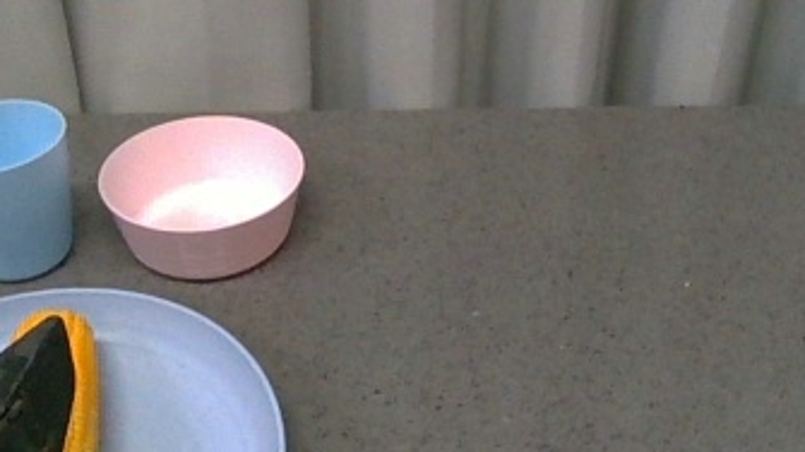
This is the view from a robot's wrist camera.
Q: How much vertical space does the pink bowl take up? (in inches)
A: I'd say 1.7 in.
